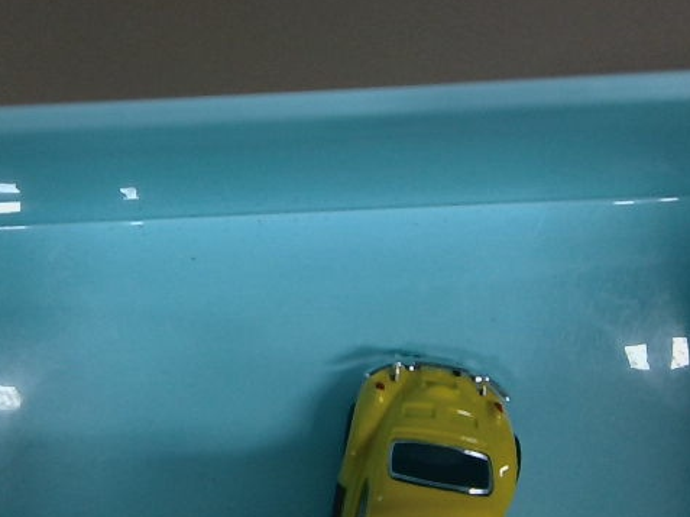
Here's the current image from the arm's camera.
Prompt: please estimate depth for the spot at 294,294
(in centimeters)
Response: 20.2 centimeters.

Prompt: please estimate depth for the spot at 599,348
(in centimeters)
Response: 20.3 centimeters.

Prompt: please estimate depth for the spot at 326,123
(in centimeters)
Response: 11.5 centimeters.

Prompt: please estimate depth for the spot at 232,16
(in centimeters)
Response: 20.8 centimeters.

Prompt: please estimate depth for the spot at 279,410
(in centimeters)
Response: 20.1 centimeters.

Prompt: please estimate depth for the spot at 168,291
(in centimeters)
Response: 20.0 centimeters.

